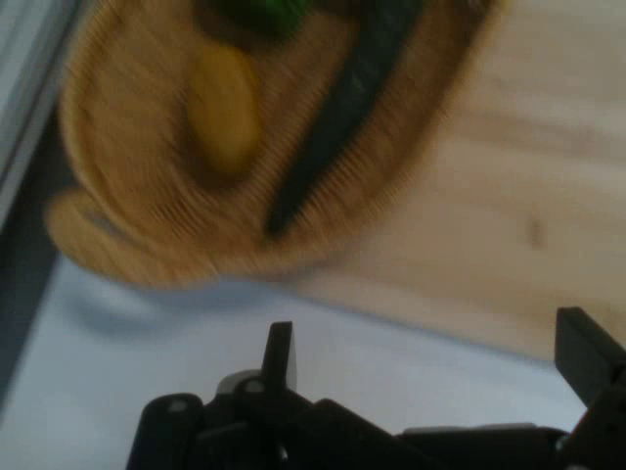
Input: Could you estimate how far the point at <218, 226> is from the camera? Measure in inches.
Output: 17 inches
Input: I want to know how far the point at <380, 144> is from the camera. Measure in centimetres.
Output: 43 centimetres
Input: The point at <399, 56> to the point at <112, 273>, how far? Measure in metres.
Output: 0.25 metres
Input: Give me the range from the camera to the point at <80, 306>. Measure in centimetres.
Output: 47 centimetres
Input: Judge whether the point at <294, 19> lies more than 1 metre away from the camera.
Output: no
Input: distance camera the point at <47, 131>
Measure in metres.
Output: 0.57 metres
